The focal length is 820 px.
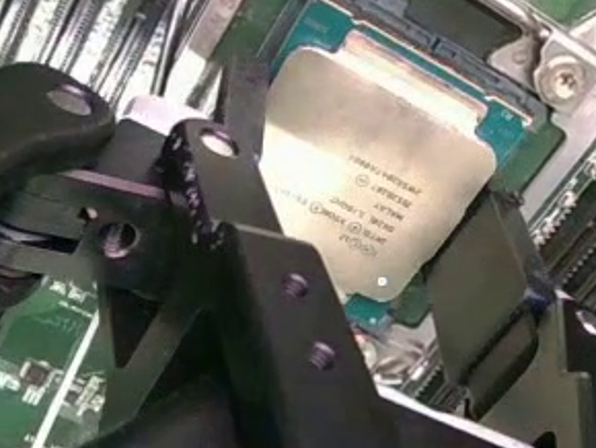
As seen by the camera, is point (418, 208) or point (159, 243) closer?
point (159, 243)

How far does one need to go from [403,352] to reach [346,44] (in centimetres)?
7.2

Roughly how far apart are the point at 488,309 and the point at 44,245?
7.0cm

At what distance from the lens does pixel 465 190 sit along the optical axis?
147 mm

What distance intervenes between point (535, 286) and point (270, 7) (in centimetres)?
6.6

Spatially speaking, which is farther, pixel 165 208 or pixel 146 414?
pixel 165 208

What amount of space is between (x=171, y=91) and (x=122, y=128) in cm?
3.8

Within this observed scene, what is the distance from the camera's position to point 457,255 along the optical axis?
0.485ft

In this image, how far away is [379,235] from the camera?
151mm

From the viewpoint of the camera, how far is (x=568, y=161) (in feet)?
0.519

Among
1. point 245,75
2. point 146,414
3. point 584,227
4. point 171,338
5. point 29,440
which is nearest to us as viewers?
point 146,414

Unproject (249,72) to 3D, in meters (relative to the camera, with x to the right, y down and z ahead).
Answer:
(-0.008, -0.026, 0.138)

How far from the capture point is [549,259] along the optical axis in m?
0.169

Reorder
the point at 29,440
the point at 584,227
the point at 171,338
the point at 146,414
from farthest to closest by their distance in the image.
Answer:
1. the point at 29,440
2. the point at 584,227
3. the point at 171,338
4. the point at 146,414

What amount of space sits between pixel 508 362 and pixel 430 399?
0.070m

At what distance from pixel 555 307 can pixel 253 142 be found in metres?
0.052

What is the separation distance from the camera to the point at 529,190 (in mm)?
161

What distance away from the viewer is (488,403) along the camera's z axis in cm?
12.1

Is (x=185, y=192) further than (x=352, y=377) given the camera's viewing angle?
Yes

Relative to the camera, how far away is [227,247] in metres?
0.088

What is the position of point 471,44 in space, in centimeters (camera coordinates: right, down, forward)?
(3.2, -3.3, 14.8)

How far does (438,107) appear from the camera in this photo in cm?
14.1

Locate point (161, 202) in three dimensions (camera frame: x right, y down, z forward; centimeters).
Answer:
(-1.7, -0.3, 10.5)
